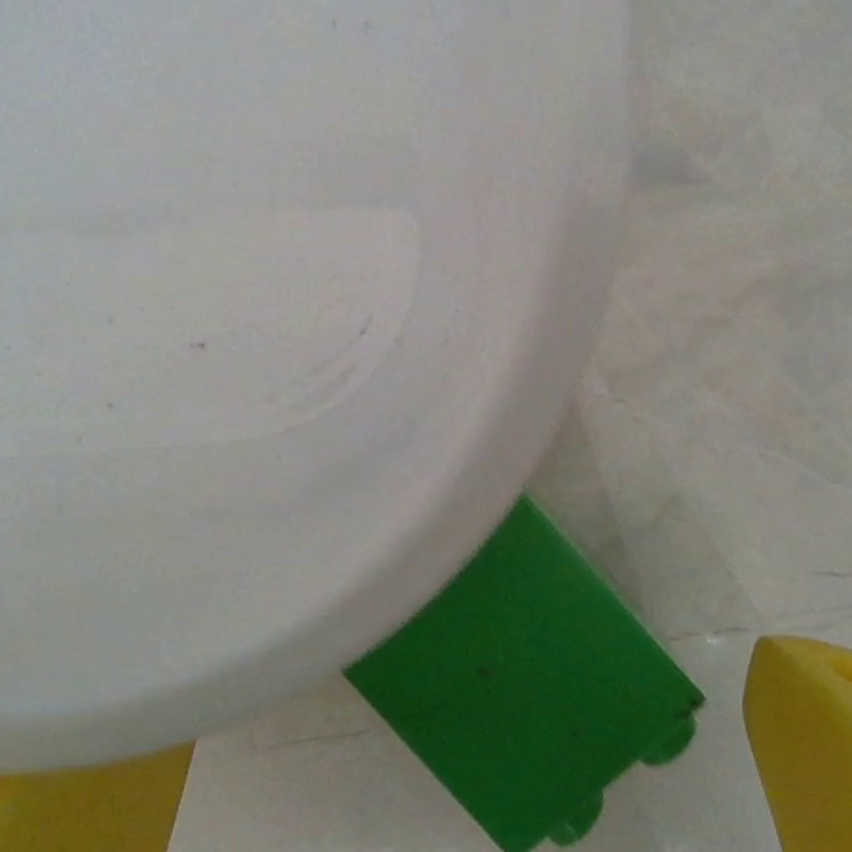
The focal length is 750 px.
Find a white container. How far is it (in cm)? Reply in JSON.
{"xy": [234, 224], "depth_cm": 11.8}
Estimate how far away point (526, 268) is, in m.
0.119
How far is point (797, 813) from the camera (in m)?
0.081
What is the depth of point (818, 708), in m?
0.076
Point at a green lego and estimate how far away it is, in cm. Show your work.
Location: (530, 689)
Opposite edges: (442, 593), (612, 780)
Apparent span = √((612 - 442)² + (780 - 593)²) = 253 px
Physical span ≈ 3.2 cm
Depth = focal length · physical span / apparent span = 750 · 3.2 / 253 = 9.5 cm
